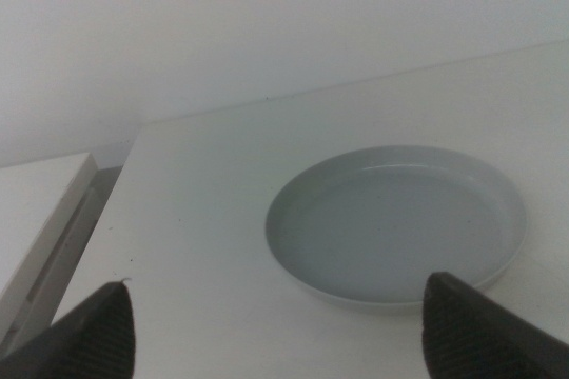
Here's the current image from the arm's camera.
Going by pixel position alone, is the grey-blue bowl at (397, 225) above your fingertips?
yes

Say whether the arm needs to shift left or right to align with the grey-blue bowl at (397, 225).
right

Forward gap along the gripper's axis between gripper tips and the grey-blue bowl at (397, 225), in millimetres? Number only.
232

